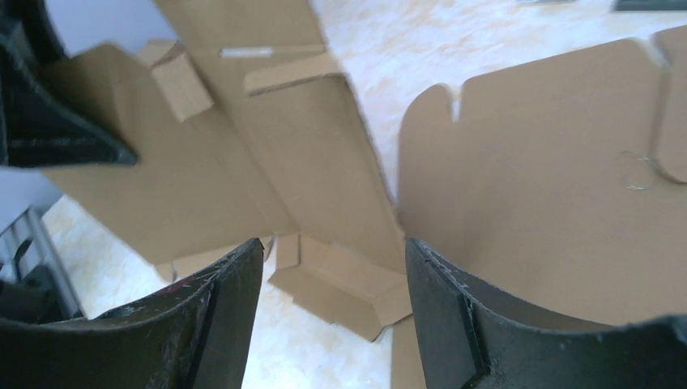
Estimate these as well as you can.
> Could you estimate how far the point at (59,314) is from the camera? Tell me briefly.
Somewhere near 0.438 meters.
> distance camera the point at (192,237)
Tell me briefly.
Its depth is about 0.373 meters.
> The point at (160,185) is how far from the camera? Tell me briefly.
Looks like 0.316 meters.
